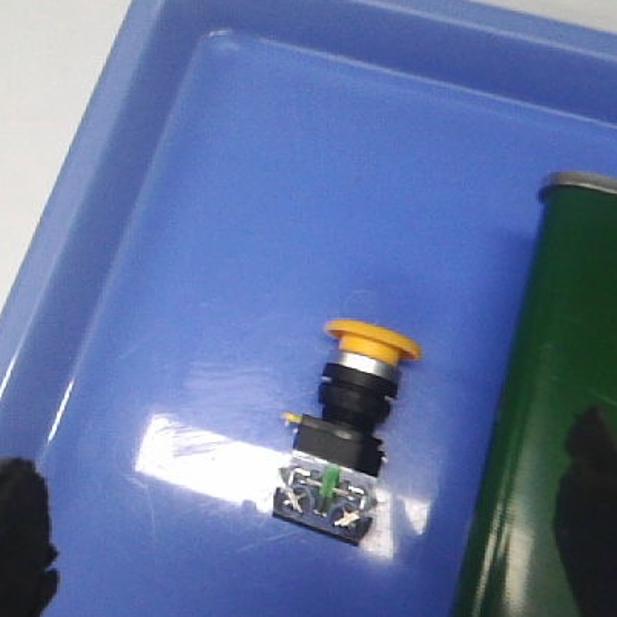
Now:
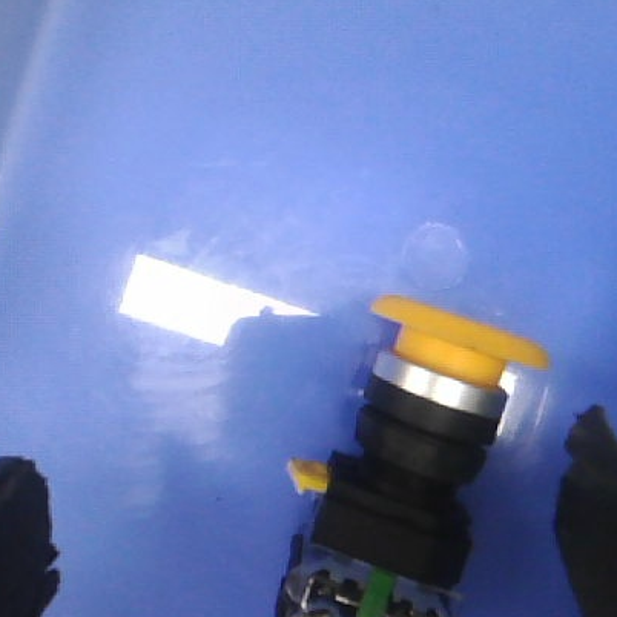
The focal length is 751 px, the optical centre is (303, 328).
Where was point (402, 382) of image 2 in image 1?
[342, 362]
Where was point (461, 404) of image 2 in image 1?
[373, 371]
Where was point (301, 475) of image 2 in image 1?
[287, 415]
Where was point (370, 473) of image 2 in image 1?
[325, 414]
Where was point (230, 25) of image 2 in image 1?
[245, 188]
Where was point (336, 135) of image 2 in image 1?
[305, 244]
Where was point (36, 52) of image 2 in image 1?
[137, 204]
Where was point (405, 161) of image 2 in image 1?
[345, 257]
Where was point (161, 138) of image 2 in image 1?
[206, 248]
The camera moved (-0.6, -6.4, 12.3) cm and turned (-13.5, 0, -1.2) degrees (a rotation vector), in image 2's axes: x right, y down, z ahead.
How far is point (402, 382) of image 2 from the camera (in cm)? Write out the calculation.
In image 1: (342, 362)
Lens distortion: small
Corrected for the turn = (342, 362) rotated by (13.5, 0, 1.2) degrees = (344, 184)
Parallax in y = 184 − 382 = -198 px
Pixels from centre = 184 − 328 = -144 px
Depth = (focal length × move down − pixels from centre × move ahead) / parallax = (751 × (-6.4) − (-144) × 12.3) / (-198) = (-4806.4 − (-1771.2)) / (-198) = -3035.2 / (-198) = 15.3 cm
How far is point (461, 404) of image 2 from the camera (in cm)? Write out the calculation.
In image 1: (373, 371)
Lens distortion: small
Corrected for the turn = (373, 371) rotated by (13.5, 0, 1.2) degrees = (375, 194)
Parallax in y = 194 − 404 = -210 px
Pixels from centre = 194 − 328 = -134 px
Depth = (focal length × move down − pixels from centre × move ahead) / parallax = (751 × (-6.4) − (-134) × 12.3) / (-210) = (-4806.4 − (-1648.2)) / (-210) = -3158.2 / (-210) = 15.0 cm
